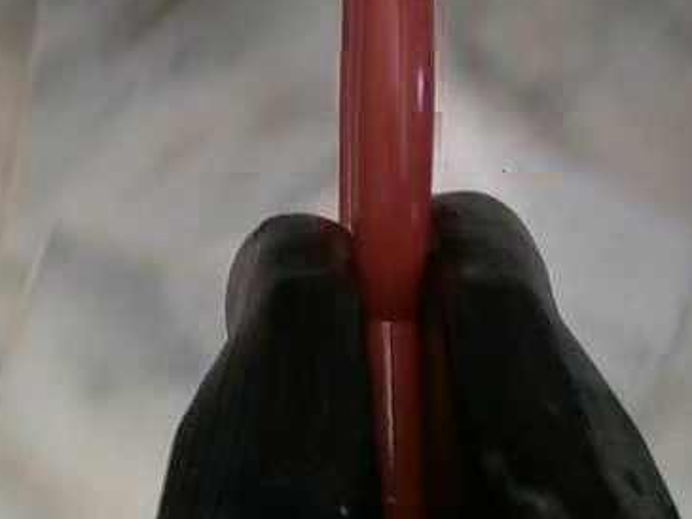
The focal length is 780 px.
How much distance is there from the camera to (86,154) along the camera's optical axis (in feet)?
2.283

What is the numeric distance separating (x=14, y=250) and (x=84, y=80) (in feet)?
0.570

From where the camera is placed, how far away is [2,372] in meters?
0.673

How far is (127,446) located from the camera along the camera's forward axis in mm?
659

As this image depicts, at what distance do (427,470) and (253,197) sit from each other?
61.3cm

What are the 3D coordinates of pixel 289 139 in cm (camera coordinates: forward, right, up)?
(68.1, -5.2, 10.9)

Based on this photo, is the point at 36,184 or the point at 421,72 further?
the point at 36,184

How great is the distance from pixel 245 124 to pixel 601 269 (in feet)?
1.102

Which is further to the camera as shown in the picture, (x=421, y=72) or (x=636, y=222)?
(x=636, y=222)

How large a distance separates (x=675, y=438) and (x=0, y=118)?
2.200 ft

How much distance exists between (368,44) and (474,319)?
0.033m

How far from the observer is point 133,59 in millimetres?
714

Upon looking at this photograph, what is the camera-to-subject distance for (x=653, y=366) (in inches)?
25.30

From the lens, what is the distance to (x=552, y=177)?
661mm

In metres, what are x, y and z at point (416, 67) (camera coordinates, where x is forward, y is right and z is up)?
(0.083, 0.008, 0.021)

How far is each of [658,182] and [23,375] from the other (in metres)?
0.576

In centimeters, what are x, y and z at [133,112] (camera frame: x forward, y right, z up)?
(69.9, -19.8, 13.7)

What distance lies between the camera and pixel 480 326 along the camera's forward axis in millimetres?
69

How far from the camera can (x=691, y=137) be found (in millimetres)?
660

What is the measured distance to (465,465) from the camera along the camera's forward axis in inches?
2.45

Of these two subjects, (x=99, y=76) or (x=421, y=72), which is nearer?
(x=421, y=72)
